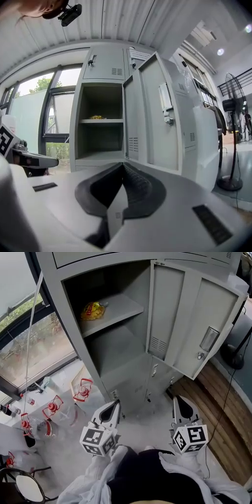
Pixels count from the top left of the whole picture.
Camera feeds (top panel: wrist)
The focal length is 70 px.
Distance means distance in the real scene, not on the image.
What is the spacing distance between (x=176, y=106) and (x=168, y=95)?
0.152 ft

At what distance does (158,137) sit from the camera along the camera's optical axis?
0.222 metres

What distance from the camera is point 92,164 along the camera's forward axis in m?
0.304

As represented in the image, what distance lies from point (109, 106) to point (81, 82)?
412 millimetres

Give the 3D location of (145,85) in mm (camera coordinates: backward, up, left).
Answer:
(-277, 165, -82)

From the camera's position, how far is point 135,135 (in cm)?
31.7

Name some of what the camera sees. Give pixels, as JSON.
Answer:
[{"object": "fan", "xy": [229, 106]}, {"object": "ceiling", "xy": [111, 20]}]

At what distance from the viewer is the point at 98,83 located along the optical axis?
0.389 meters

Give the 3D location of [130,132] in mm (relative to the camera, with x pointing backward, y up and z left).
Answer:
(-347, -29, -22)

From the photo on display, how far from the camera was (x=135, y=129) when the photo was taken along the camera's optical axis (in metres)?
0.317

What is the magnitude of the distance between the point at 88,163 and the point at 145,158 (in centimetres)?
25.5

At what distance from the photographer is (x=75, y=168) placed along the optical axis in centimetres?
28.2

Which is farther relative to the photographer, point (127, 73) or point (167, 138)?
point (127, 73)

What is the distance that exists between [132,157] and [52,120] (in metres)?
1.411

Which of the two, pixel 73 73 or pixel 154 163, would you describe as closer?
pixel 154 163

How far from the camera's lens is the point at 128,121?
0.369 m

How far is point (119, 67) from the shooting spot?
0.432 meters

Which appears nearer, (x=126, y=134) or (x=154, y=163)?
(x=154, y=163)
